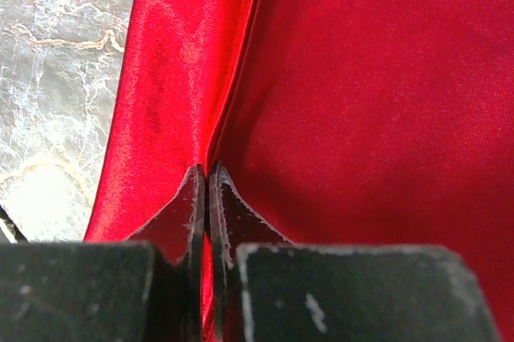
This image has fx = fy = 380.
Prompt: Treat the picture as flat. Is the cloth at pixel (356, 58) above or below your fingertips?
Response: above

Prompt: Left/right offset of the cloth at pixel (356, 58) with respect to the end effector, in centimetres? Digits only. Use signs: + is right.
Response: +5.1

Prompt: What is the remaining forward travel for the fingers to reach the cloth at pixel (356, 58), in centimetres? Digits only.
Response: 2.1

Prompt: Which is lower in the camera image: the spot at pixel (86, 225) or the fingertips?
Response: the spot at pixel (86, 225)

